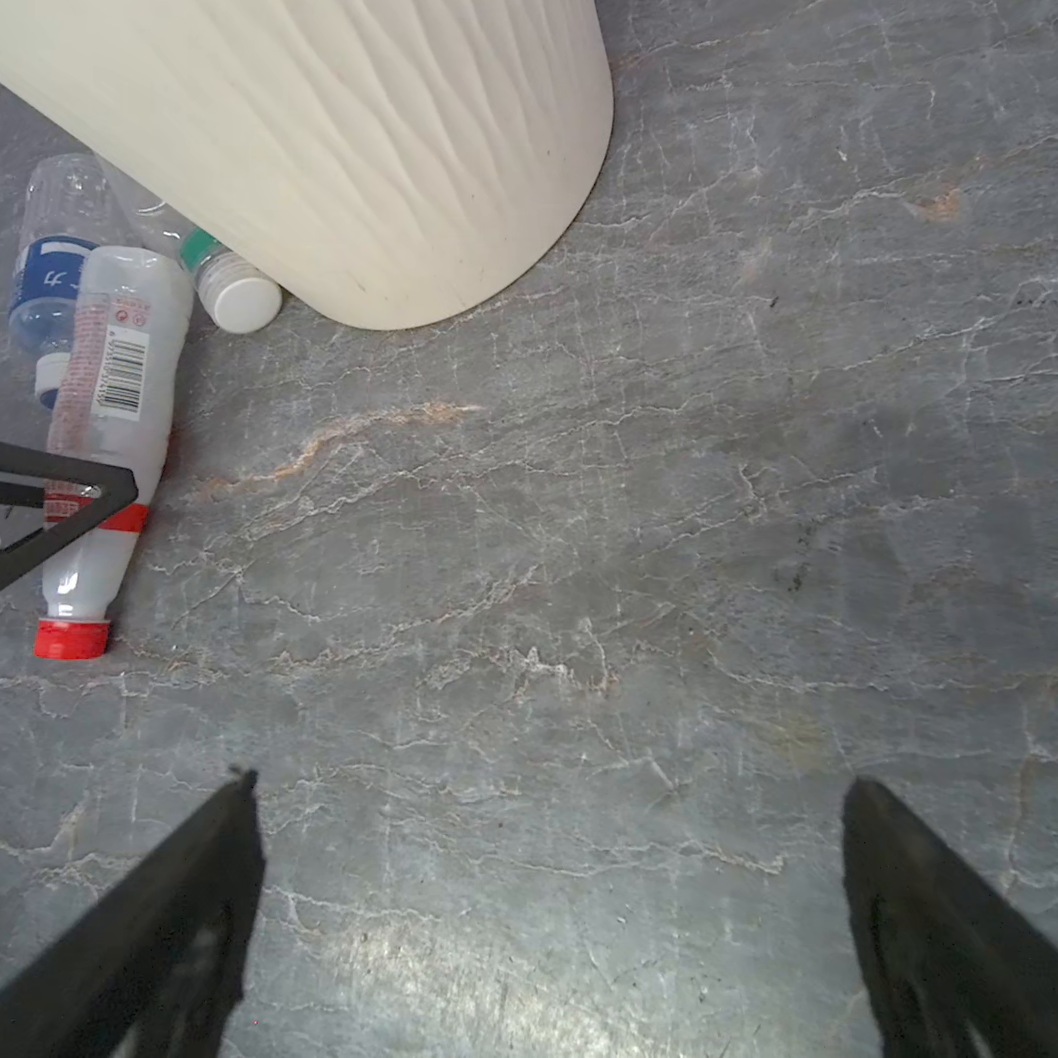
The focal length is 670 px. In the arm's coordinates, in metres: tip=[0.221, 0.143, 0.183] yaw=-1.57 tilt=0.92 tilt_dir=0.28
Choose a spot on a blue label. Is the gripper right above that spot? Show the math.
Blue label: at (47, 282)
Going straight down, the gripper lands at: (707, 773)
Error right in the image ≈ -0.340 m
Error up in the image ≈ 0.239 m
Image right, in the arm's axes = (cos(yaw), sin(yaw)) = (cos(-1.57), sin(-1.57)) = (0.001, -1.000)
Image up, in the arm's axes = (-sin(yaw), cos(yaw)) = (1.000, 0.001)
Move = error right · image right + error up · image up = -0.340 · (0.001, -1.000) + 0.239 · (1.000, 0.001) = (0.239, 0.340) m
New position = tip + move = (0.221, 0.143) + (0.239, 0.340) = (0.460, 0.483) m
Length of the move = √(0.239² + 0.340²) = 0.416 m
Lined up (within 0.02 m)? 0.416 ≥ 0.02, so no
